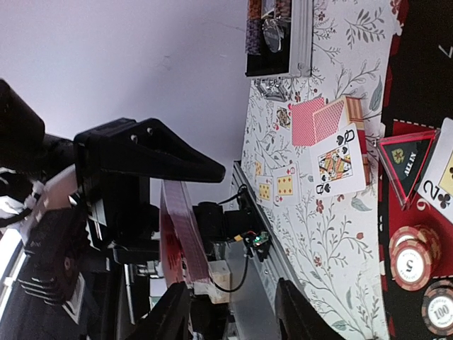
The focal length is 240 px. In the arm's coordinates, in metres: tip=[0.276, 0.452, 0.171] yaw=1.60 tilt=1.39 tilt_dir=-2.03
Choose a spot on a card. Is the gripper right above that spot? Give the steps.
Card: at (337, 162)
Going straight down, the gripper lands at: (429, 240)
Gap right in the picture ~ -0.108 m
Gap up in the picture ~ 0.062 m
Picture right, in the arm's axes = (cos(yaw), sin(yaw)) = (cos(1.60), sin(1.60)) = (-0.029, 1.000)
Picture up, in the arm's axes = (-sin(yaw), cos(yaw)) = (-1.000, -0.029)
Move = gap right * picture right + gap up * picture up = -0.108 * (-0.029, 1.000) + 0.062 * (-1.000, -0.029) = (-0.059, -0.110) m
Goal = tip + move = (0.276, 0.452) + (-0.059, -0.110) = (0.217, 0.342) m
Length of the move = sqrt((-0.059)**2 + (-0.110)**2) = 0.125 m
Lined up (within 0.02 m)? 0.125 >= 0.02, so no
